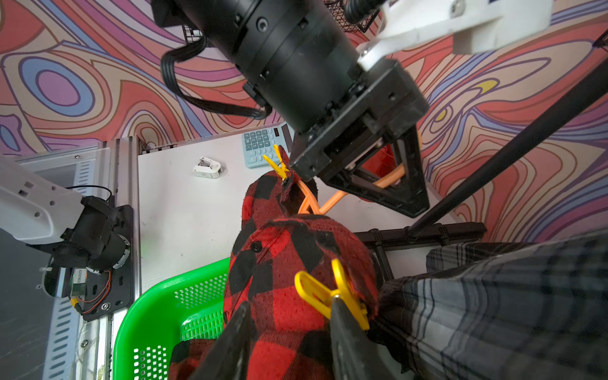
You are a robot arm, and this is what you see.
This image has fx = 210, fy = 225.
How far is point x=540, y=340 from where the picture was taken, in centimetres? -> 9.2 centimetres.
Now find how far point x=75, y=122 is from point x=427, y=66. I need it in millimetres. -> 882 millimetres.
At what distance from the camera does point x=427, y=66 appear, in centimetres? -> 56.3 centimetres.
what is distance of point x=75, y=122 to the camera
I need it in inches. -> 19.5 inches.
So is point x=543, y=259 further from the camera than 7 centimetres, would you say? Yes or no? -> Yes.
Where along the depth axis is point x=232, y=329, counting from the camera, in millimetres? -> 75 millimetres.
